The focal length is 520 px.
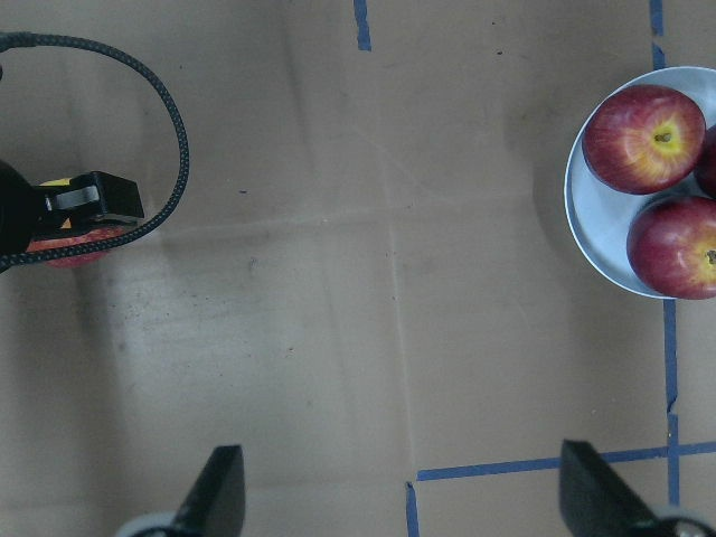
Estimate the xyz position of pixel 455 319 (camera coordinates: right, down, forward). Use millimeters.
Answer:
(84, 43, 452)

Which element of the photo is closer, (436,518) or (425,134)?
(425,134)

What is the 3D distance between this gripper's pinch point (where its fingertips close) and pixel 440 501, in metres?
0.356

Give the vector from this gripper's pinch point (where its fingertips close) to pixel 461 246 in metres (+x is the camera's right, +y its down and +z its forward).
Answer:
(0.075, -0.078, 0.283)

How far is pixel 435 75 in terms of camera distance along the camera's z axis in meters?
0.425

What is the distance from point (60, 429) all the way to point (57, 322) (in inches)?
3.90

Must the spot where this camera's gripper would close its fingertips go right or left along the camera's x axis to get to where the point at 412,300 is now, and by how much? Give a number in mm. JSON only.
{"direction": "right", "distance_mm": 34}

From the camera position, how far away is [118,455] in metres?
0.473

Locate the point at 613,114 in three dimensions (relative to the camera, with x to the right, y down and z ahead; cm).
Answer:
(18.0, -11.0, 36.7)

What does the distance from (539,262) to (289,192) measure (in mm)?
222

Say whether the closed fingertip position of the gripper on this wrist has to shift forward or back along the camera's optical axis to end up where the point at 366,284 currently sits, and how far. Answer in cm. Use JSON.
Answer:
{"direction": "forward", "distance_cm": 28.9}

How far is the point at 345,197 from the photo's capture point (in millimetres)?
439

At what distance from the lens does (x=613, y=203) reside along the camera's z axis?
1.411ft

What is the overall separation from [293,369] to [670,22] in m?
0.425

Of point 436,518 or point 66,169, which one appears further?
point 436,518

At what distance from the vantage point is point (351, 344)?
0.456m

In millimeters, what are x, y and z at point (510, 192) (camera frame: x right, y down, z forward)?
(127, -65, 437)

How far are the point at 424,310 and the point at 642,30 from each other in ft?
0.946

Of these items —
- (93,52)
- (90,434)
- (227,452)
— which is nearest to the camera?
(227,452)

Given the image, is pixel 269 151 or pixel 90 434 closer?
pixel 269 151

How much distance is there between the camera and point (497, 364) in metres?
0.457

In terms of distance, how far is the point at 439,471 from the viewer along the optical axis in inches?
18.55

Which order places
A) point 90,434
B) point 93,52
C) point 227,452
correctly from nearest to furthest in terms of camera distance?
point 227,452
point 93,52
point 90,434

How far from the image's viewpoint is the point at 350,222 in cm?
44.2

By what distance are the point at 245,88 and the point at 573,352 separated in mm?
359

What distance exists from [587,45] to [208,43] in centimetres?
30.9

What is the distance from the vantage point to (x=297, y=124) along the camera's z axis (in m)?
0.432
